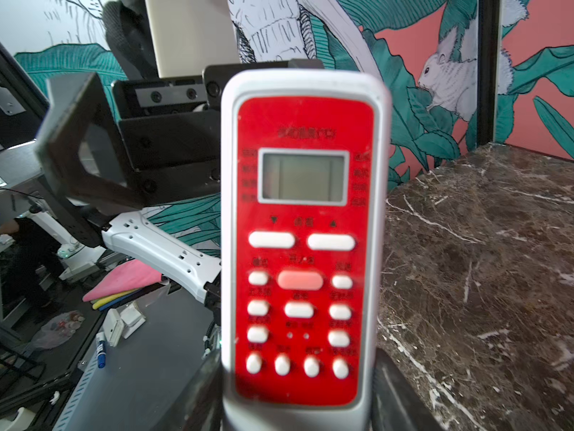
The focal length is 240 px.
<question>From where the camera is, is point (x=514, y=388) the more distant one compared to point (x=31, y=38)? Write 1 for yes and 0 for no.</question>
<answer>0</answer>
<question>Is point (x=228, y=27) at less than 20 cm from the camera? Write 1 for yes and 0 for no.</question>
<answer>1</answer>
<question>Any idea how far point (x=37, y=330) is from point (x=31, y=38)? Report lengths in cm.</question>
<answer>About 296.7 cm.</answer>
